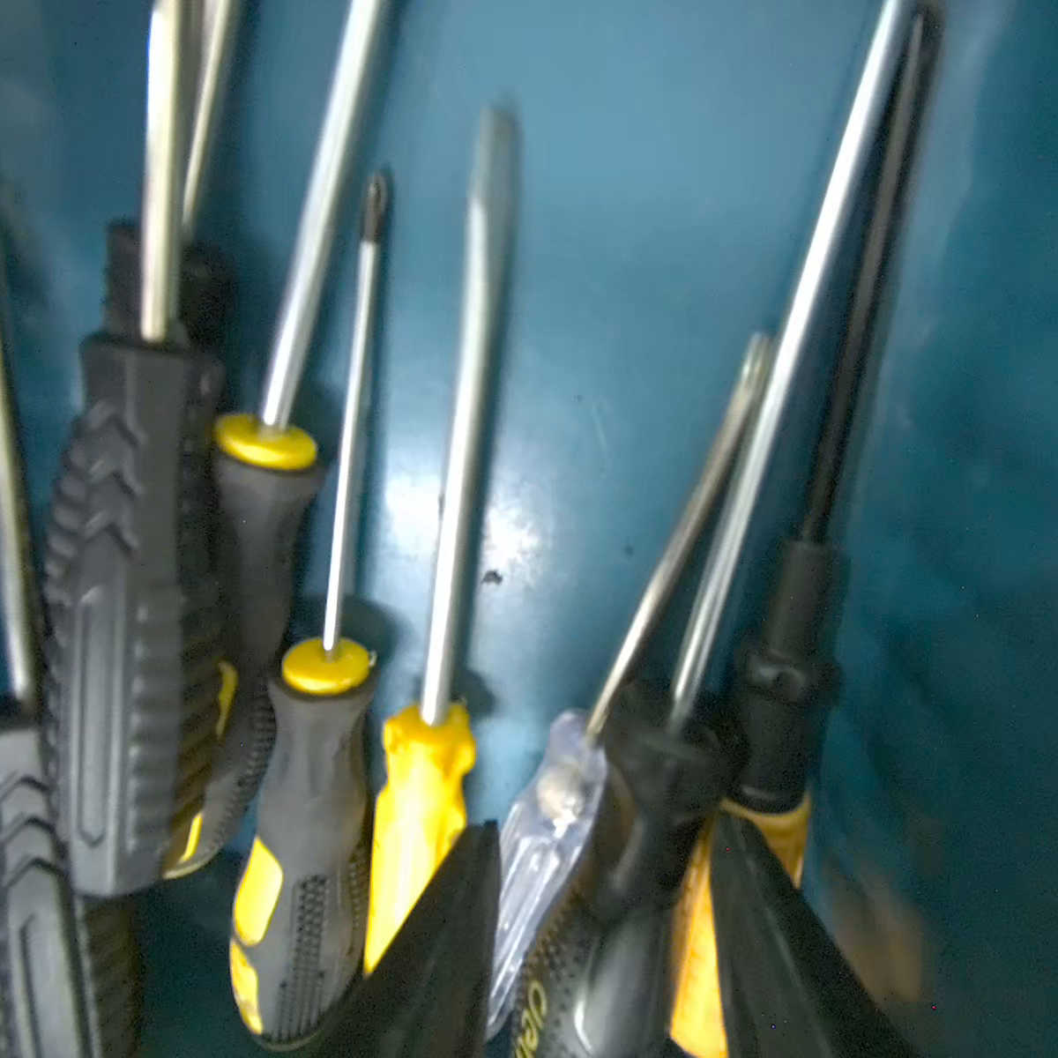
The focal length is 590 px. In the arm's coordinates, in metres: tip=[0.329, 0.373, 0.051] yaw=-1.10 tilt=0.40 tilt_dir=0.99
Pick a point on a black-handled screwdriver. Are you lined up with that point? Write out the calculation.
Black-handled screwdriver: at (631, 880)
Where the gripper would land: (609, 834)
Offset right in the picture ≈ 0.004 m
Offset up in the picture ≈ -0.007 m
Picture right, in the arm's axes = (cos(yaw), sin(yaw)) = (cos(-1.10), sin(-1.10)) = (0.454, -0.891)
Picture up, in the arm's axes = (-sin(yaw), cos(yaw)) = (0.891, 0.454)
Move = offset right * picture right + offset up * picture up = 0.004 * (0.454, -0.891) + (-0.007) * (0.891, 0.454) = (-0.004, -0.007) m
New position = tip + move = (0.329, 0.373) + (-0.004, -0.007) = (0.325, 0.366) m
Length of the move = sqrt((-0.004)^2 + (-0.007)^2) = 0.008 m
Lined up (within 0.02 m)? 0.008 < 0.02, so yes
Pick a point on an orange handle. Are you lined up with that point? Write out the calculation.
Orange handle: at (691, 962)
Where the gripper would land: (609, 834)
Offset right in the picture ≈ 0.014 m
Offset up in the picture ≈ -0.023 m
Picture right, in the arm's axes = (cos(yaw), sin(yaw)) = (cos(-1.10), sin(-1.10)) = (0.454, -0.891)
Picture up, in the arm's axes = (-sin(yaw), cos(yaw)) = (0.891, 0.454)
Move = offset right * picture right + offset up * picture up = 0.014 * (0.454, -0.891) + (-0.023) * (0.891, 0.454) = (-0.014, -0.023) m
New position = tip + move = (0.329, 0.373) + (-0.014, -0.023) = (0.315, 0.350) m
Length of the move = sqrt((-0.014)^2 + (-0.023)^2) = 0.027 m
Lined up (within 0.02 m)? 0.027 >= 0.02, so no
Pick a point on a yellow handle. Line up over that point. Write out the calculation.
Yellow handle: at (420, 805)
Where the gripper would land: (609, 834)
Offset right in the picture ≈ -0.038 m
Offset up in the picture ≈ -0.003 m
Picture right, in the arm's axes = (cos(yaw), sin(yaw)) = (cos(-1.10), sin(-1.10)) = (0.454, -0.891)
Picture up, in the arm's axes = (-sin(yaw), cos(yaw)) = (0.891, 0.454)
Move = offset right * picture right + offset up * picture up = -0.038 * (0.454, -0.891) + (-0.003) * (0.891, 0.454) = (-0.020, 0.032) m
New position = tip + move = (0.329, 0.373) + (-0.020, 0.032) = (0.309, 0.405) m
Length of the move = sqrt((-0.020)^2 + 0.032^2) = 0.038 m
Lined up to begin with (within 0.02 m)? 0.038 >= 0.02, so no
